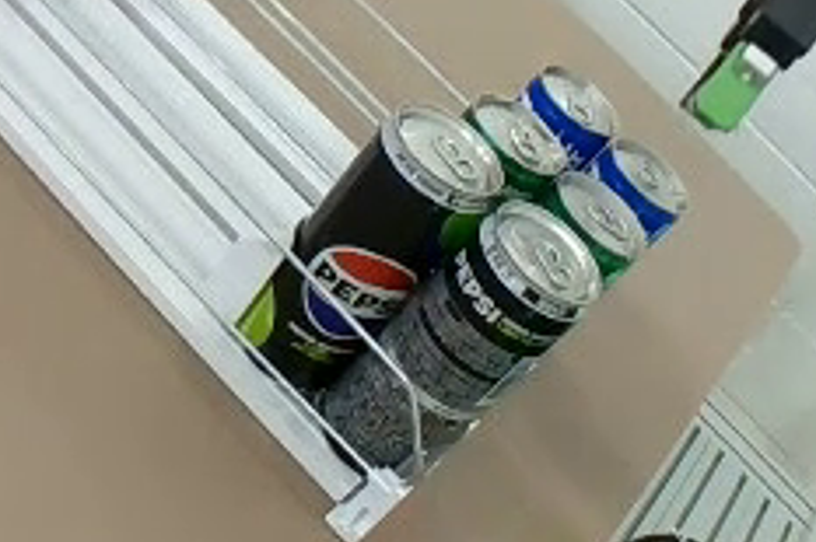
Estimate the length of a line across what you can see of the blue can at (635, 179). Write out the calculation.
Physical size: about 4.9 cm
Edge pixels: (604, 148), (673, 217)
Size in the image = sqrt((673 - 604)^2 + (217 - 148)^2) = 98 px
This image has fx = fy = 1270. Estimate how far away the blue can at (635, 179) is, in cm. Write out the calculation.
Depth = focal length * physical size / size in the image = 1270 * 4.9 / 98 = 63.5 cm
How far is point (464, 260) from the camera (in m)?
0.500
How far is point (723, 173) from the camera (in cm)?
110.0
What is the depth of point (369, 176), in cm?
50.8
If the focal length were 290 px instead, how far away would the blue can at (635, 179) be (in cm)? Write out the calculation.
Depth = focal length * physical size / size in the image = 290 * 4.9 / 98 = 14.5 cm
